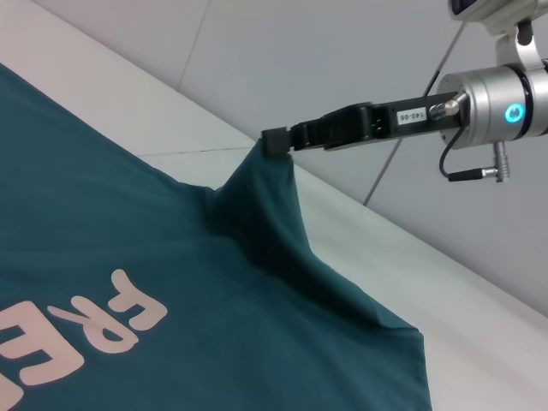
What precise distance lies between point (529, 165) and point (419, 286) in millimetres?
240

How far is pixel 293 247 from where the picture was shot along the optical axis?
0.445 metres

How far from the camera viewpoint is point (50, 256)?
1.103 feet

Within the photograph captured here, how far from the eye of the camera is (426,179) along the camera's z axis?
0.745m

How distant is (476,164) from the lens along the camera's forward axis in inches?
28.00

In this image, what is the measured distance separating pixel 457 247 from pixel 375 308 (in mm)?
352

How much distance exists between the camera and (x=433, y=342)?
1.582 ft

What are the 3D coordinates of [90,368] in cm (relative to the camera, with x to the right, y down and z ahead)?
(-9.3, 8.3, 27.4)

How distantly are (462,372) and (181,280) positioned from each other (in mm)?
259

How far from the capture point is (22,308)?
288 millimetres

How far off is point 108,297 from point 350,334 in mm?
189

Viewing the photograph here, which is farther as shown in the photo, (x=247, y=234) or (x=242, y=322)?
(x=247, y=234)

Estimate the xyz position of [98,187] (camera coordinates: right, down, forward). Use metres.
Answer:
(-0.147, -0.018, 0.456)

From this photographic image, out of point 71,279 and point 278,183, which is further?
point 278,183

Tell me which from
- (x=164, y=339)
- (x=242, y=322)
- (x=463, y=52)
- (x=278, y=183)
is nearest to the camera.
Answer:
(x=164, y=339)

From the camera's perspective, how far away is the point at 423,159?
0.742 metres

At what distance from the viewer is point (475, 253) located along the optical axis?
0.735 m
